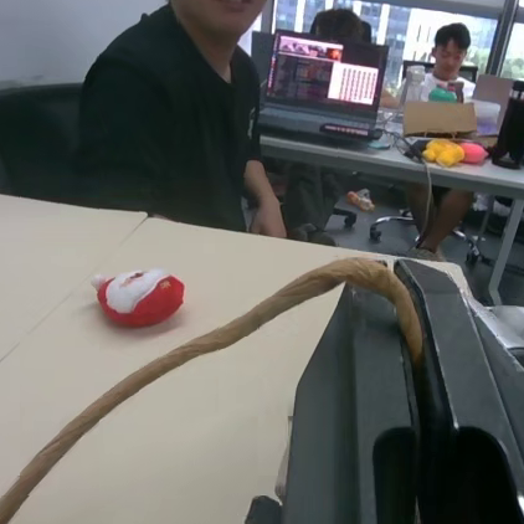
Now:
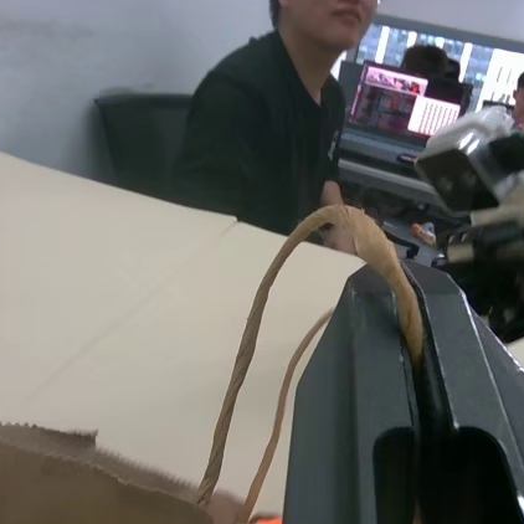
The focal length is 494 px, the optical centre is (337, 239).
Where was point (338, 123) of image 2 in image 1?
[253, 100]
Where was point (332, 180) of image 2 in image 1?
[254, 159]
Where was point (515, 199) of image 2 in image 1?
moved
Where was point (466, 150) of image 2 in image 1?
moved
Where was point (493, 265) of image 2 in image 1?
moved
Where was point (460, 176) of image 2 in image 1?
moved
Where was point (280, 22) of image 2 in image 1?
out of view
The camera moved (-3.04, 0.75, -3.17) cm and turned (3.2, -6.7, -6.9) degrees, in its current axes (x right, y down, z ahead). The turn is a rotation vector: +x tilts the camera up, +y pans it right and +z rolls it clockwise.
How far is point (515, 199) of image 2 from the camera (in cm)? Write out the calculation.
Same point in image 1: it moved, so can't triangulate
Estimated depth ~ 25.1 cm
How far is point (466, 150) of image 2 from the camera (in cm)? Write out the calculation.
Same point in image 1: it moved, so can't triangulate
Estimated depth ~ 24.4 cm
